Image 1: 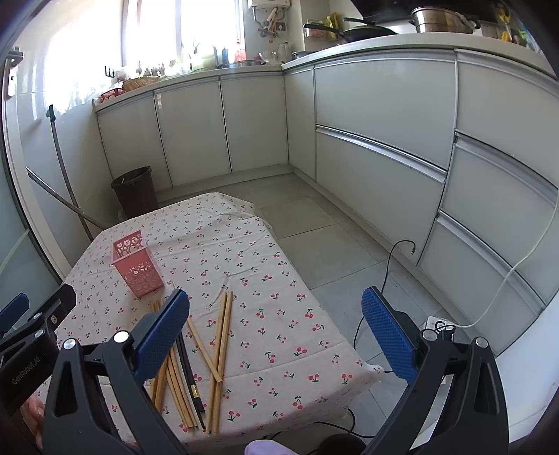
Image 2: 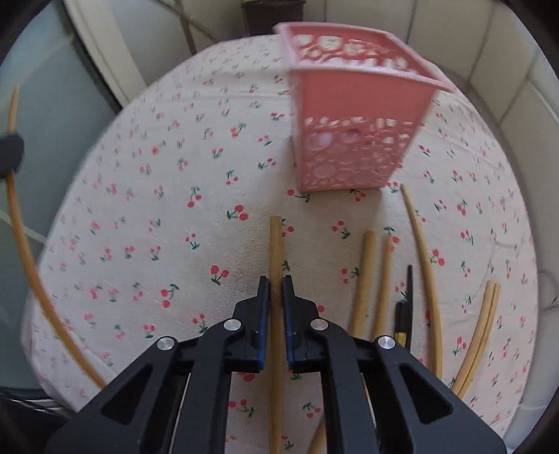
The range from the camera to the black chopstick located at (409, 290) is 12 centimeters.
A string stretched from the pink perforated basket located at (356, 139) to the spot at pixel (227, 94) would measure 19 centimeters.
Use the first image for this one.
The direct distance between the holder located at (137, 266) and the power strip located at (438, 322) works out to 76 centimeters.
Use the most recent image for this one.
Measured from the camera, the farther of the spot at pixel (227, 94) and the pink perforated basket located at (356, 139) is the spot at pixel (227, 94).
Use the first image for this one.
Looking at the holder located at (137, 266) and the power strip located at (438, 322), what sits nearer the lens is the holder.
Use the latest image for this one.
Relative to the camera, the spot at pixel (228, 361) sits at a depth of 6 centimeters.
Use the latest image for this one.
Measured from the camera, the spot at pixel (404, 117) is 8 centimeters away.
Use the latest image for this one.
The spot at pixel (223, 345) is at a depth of 7 centimeters.
